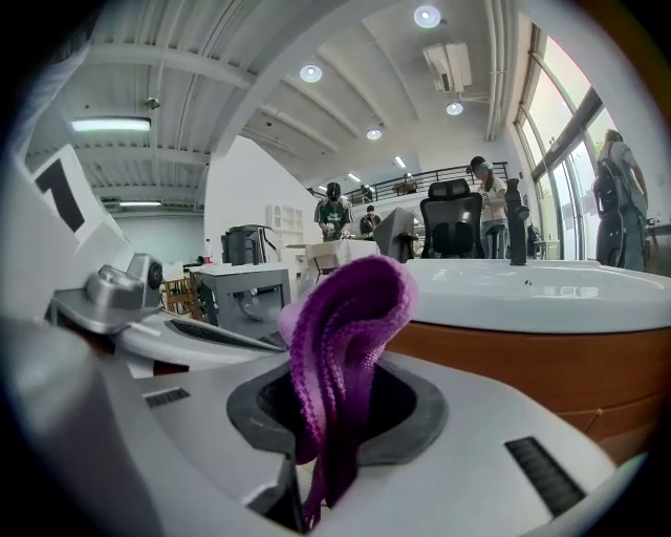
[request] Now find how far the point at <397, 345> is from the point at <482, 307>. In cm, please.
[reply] 7.3 cm
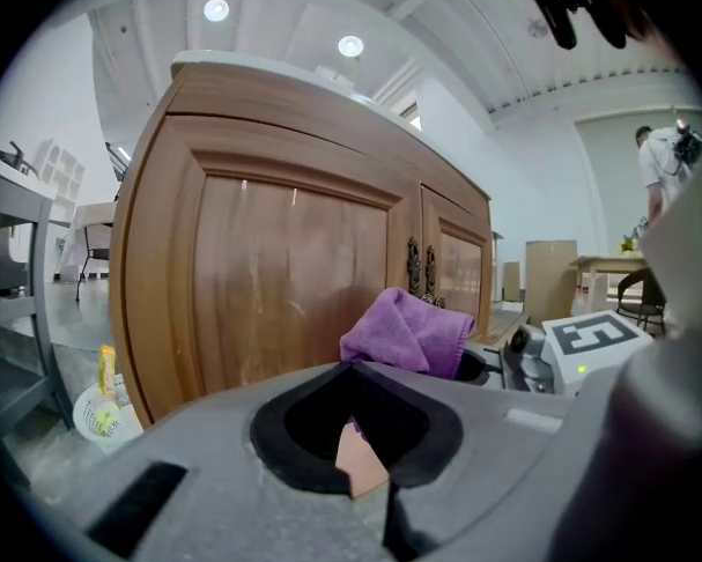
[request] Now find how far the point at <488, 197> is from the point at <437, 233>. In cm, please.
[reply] 27.0 cm
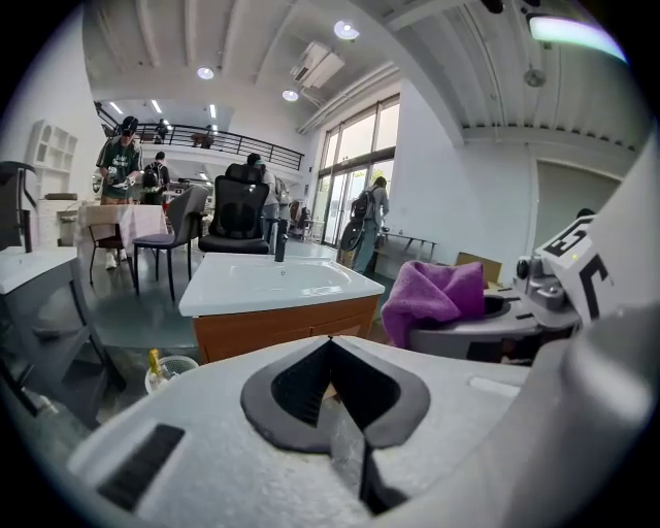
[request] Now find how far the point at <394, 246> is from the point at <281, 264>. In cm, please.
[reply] 222.4 cm
